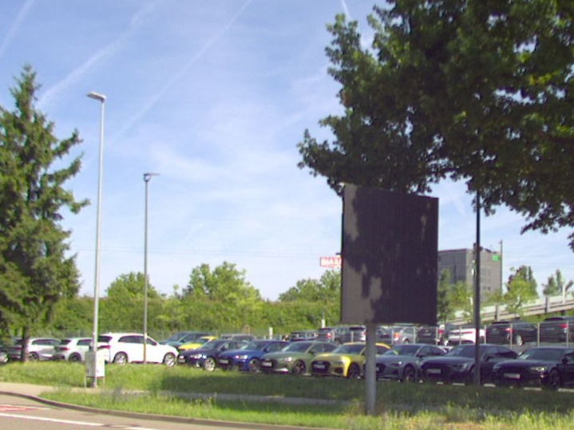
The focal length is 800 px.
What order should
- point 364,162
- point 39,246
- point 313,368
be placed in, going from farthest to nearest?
point 39,246 > point 313,368 > point 364,162

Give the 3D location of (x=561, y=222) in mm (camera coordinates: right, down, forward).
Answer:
(7121, 202, 20476)

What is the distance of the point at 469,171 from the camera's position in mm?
18257

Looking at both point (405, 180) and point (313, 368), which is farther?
point (313, 368)

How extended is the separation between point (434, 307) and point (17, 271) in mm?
24003

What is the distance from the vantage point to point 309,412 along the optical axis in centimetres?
1741

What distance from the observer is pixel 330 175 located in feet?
57.8

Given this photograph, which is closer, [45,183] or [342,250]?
[342,250]

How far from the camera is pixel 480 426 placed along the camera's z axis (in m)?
14.5

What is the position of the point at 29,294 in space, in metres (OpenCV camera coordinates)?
(-11.25, 3.45, 35.22)

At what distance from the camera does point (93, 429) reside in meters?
15.4

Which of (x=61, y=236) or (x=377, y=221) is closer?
(x=377, y=221)

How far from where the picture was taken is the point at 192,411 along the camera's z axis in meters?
17.9

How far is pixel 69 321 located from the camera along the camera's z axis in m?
80.1

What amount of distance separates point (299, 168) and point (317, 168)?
0.56 m

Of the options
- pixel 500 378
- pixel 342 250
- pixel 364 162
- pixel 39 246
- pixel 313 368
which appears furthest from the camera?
pixel 39 246

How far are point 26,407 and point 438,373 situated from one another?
12.3 metres

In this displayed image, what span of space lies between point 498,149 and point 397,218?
344 centimetres

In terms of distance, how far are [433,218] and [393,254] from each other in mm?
1386

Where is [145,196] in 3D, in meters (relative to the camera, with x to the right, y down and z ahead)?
(-6.14, -0.72, 35.58)

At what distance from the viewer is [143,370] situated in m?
30.9

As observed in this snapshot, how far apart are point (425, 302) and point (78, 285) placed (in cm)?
2596

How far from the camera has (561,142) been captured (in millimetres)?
16943
